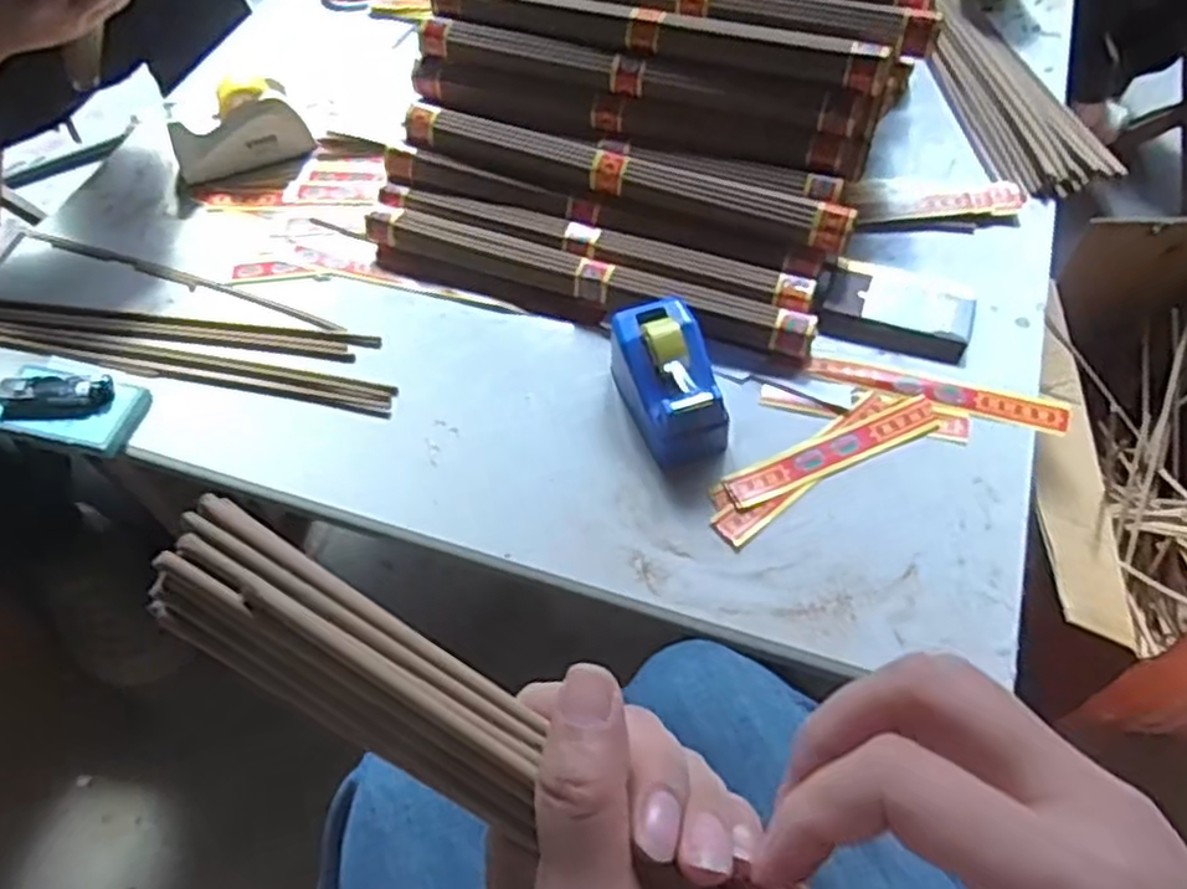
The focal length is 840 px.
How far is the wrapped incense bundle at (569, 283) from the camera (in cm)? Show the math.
Endpoints: (366, 225), (811, 343)
Actual size: about 34.0 cm
Apparent size = sqrt((811 - 366)^2 + (343 - 225)^2) = 460 px
Depth = focal length * actual size / apparent size = 840 * 34.0 / 460 = 62.1 cm
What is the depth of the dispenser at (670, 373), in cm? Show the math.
Endpoints: (641, 305), (693, 463)
Actual size: about 10.9 cm
Apparent size = sqrt((693 - 641)^2 + (463 - 305)^2) = 166 px
Depth = focal length * actual size / apparent size = 840 * 10.9 / 166 = 55.2 cm
